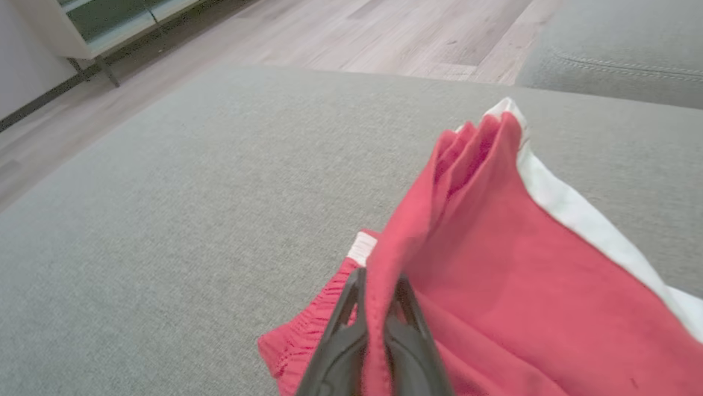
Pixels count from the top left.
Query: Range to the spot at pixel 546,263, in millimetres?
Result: Estimated at 151 millimetres.
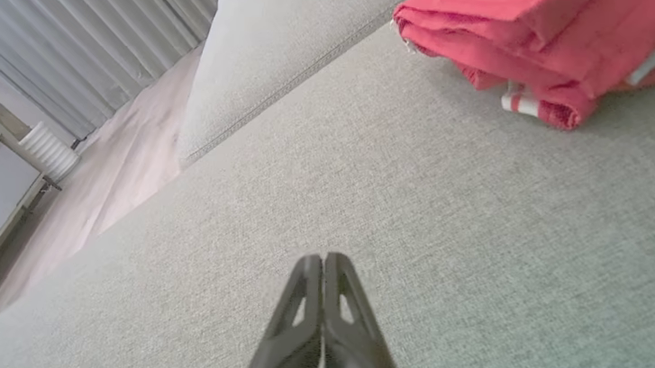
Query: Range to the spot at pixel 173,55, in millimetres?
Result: Estimated at 3746 millimetres.
